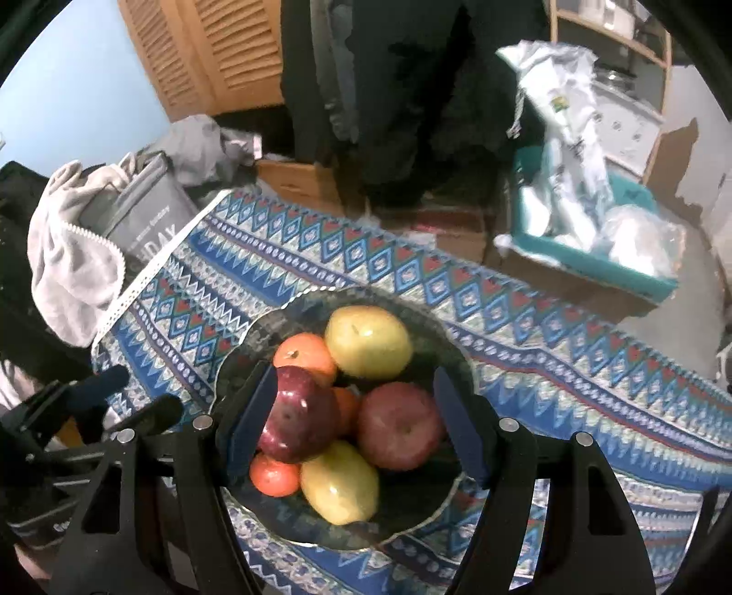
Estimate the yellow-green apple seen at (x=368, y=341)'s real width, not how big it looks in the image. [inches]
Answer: About 3.0 in.
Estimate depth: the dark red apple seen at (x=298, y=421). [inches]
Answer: Estimated at 6.6 in.
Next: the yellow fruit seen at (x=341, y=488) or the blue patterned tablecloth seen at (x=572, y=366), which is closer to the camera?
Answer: Looks like the yellow fruit.
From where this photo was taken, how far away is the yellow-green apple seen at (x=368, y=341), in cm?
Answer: The depth is 22.5 cm.
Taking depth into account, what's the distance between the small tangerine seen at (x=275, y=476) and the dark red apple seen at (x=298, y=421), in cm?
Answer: Roughly 7.5 cm.
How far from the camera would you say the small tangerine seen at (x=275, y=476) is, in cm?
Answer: Close to 19.0 cm.
